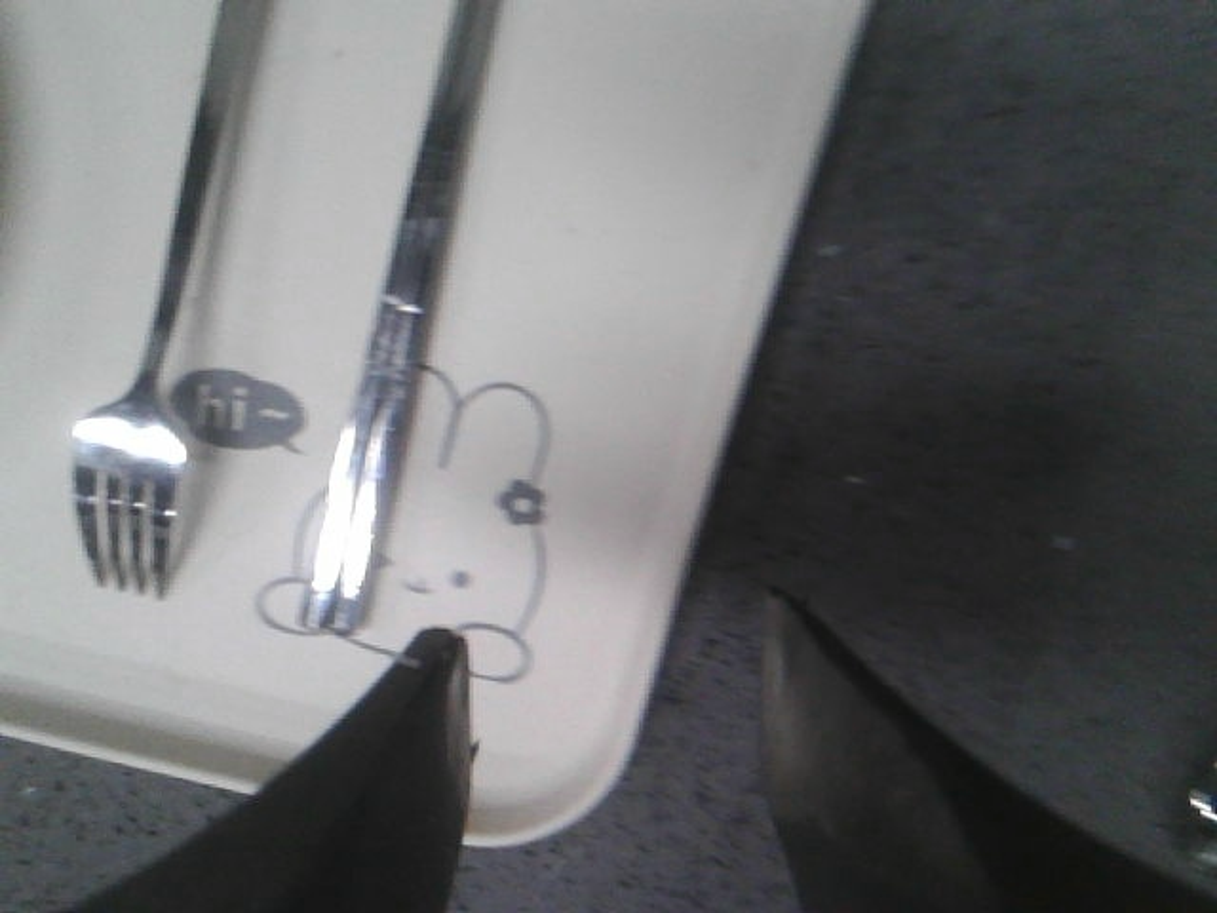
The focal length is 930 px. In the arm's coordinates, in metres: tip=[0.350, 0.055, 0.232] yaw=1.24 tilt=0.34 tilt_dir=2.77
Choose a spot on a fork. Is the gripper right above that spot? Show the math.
Fork: at (128, 455)
Spot straight below the gripper: (615, 558)
Gap right in the picture ≈ -0.114 m
Gap up in the picture ≈ 0.028 m
Picture right, in the arm's axes = (cos(yaw), sin(yaw)) = (cos(1.24), sin(1.24)) = (0.325, 0.946)
Picture up, in the arm's axes = (-sin(yaw), cos(yaw)) = (-0.946, 0.325)
Move = gap right * picture right + gap up * picture up = -0.114 * (0.325, 0.946) + 0.028 * (-0.946, 0.325) = (-0.064, -0.099) m
New position = tip + move = (0.350, 0.055) + (-0.064, -0.099) = (0.286, -0.044) m
Distance to move = sqrt((-0.064)^2 + (-0.099)^2) = 0.118 m
Lined up (within 0.02 m)? 0.118 >= 0.02, so no
